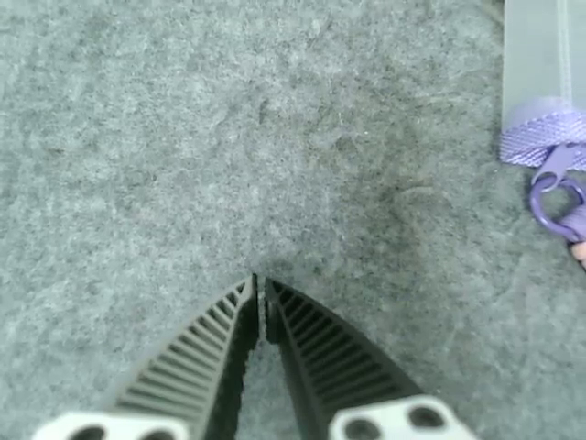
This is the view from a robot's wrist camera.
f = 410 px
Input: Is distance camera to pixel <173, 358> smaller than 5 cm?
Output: no
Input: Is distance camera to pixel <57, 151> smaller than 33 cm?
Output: yes
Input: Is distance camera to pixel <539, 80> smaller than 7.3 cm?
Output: no
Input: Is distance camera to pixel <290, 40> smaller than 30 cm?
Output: yes
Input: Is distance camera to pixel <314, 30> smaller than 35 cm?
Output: yes
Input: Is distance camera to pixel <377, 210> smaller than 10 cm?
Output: no
